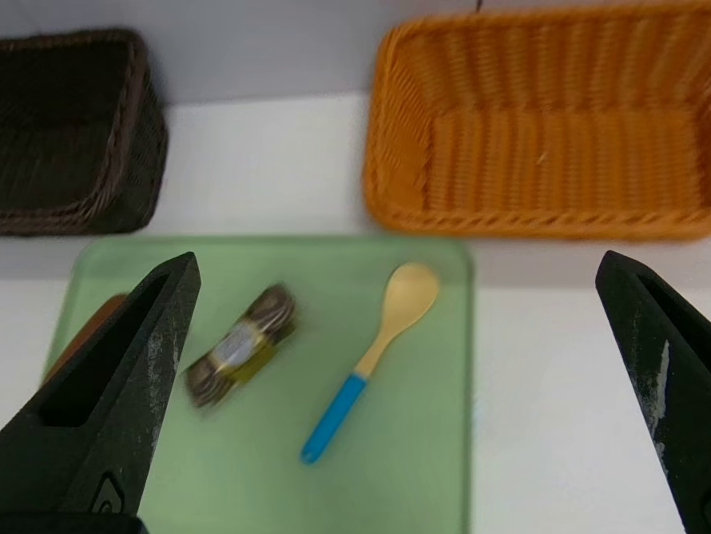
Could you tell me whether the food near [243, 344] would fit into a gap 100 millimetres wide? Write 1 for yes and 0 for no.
1
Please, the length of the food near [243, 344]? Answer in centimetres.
11.4 centimetres.
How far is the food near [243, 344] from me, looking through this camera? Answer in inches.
16.3 inches.
